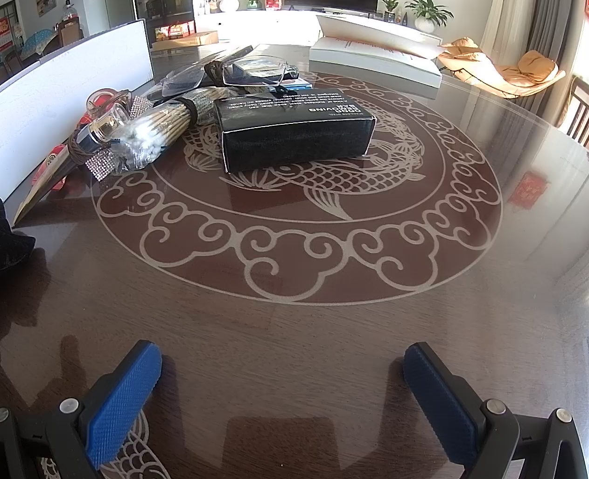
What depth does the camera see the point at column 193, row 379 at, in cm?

10.2 cm from the camera.

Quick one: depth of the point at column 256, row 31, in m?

It's 2.288 m away.

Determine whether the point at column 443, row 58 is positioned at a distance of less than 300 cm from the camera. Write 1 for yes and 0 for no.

1

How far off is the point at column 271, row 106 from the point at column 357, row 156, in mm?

I'd say 71 mm.

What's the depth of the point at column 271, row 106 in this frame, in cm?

Approximately 18.0 cm.

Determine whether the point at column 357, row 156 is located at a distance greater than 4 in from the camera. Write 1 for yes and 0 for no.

1

